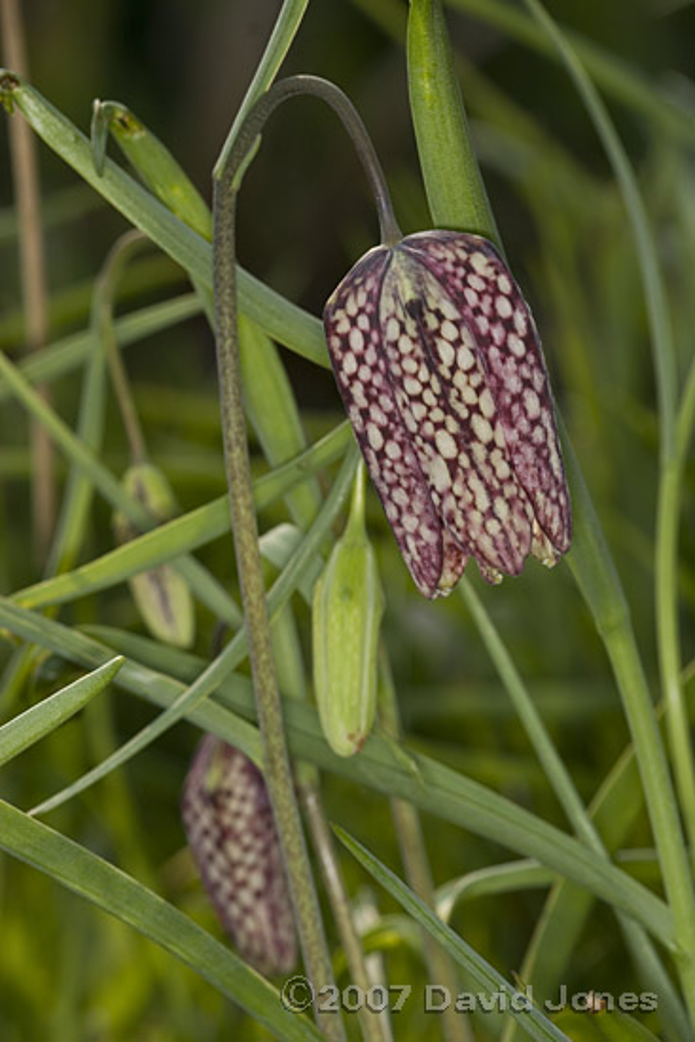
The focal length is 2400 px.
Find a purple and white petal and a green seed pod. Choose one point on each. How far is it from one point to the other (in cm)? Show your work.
Purple and white petal: pixel (381, 419), depth ≈ 26.3 cm
Green seed pod: pixel (347, 633), depth ≈ 28.2 cm
Offset in the image plane ≈ 2.5 cm
Depth offset = 28.2 − 26.3 = 1.9 cm
Total distance = √(offset in the image plane² + depth offset²) = √(2.5² + 1.9²) = 3.1 cm
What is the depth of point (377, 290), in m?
0.261
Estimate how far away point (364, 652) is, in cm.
28.2
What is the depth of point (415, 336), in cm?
26.1
